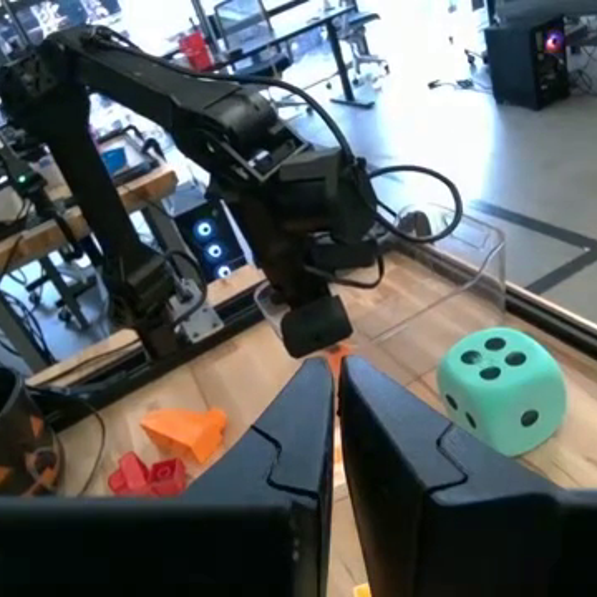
left or right the green die located at column 503, row 392	right
Fingers up or down in cam image for the green die located at column 503, row 392	down
